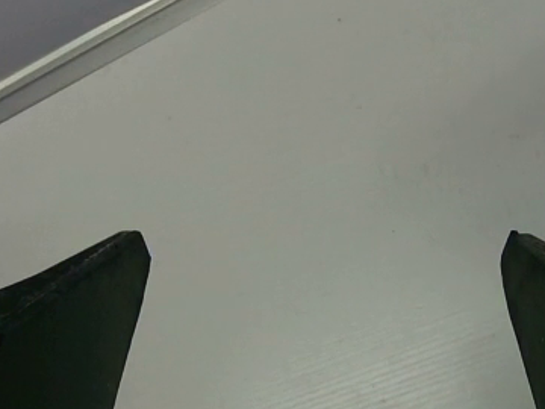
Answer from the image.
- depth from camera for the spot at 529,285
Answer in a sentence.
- Looking through the camera, the spot at 529,285 is about 0.13 meters away.
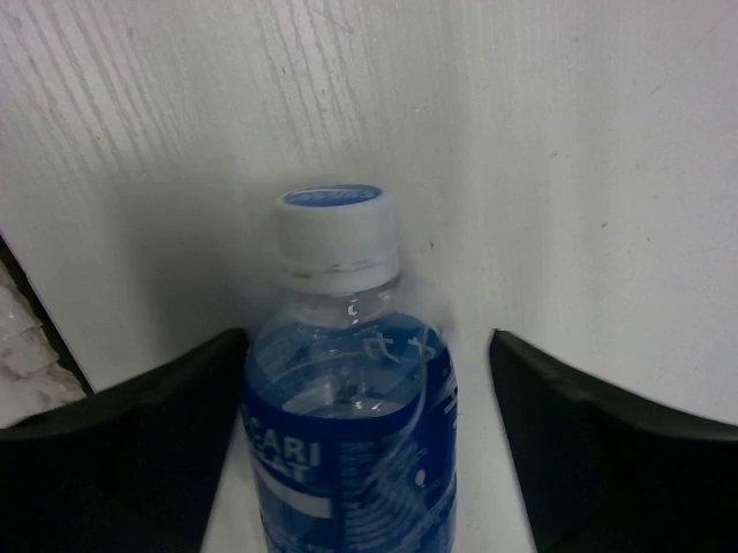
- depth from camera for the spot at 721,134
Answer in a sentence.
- Looking through the camera, the spot at 721,134 is about 0.18 meters away.
